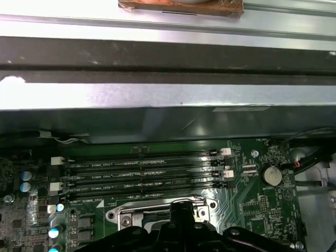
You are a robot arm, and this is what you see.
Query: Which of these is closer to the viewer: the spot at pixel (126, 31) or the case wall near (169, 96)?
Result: The case wall near (169, 96)
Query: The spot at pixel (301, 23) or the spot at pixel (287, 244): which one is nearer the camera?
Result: The spot at pixel (287, 244)
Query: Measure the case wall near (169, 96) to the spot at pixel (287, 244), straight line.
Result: 21.6cm
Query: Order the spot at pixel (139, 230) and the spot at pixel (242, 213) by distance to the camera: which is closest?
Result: The spot at pixel (139, 230)
